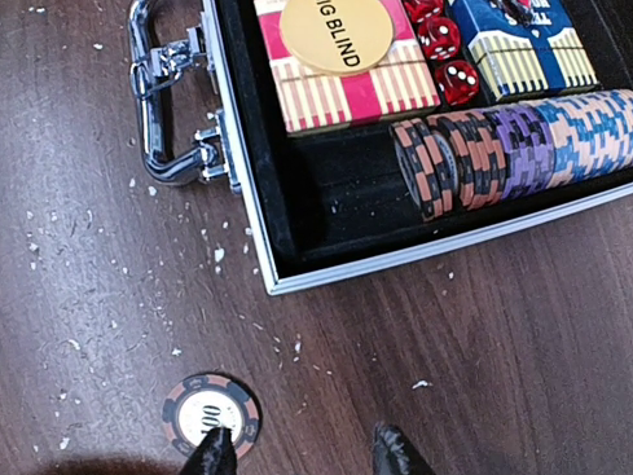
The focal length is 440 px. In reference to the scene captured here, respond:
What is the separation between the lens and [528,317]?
189mm

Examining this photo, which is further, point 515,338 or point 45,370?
point 515,338

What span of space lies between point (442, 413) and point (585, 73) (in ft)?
0.581

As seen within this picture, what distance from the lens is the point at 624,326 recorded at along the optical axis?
7.63 inches

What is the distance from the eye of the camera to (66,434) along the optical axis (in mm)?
160

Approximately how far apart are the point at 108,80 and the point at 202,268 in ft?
0.331

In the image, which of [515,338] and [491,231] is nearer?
[491,231]

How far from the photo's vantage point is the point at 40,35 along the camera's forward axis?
0.595 feet

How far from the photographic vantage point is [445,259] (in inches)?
7.39

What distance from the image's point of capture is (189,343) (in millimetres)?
172

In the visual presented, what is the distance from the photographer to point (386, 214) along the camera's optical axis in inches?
7.10

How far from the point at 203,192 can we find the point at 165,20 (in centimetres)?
9.2

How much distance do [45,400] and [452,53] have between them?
244 millimetres

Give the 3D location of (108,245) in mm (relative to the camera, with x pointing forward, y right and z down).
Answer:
(173, -89, 4)

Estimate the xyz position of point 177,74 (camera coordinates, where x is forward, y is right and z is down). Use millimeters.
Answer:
(163, -56, -66)

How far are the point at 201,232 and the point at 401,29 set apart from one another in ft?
0.400

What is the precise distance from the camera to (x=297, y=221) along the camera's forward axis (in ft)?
0.518

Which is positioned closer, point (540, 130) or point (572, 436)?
point (540, 130)

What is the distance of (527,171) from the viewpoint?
153 mm

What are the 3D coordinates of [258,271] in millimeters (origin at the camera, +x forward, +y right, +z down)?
(179, -24, 14)

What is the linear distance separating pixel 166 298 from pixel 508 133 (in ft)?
0.490
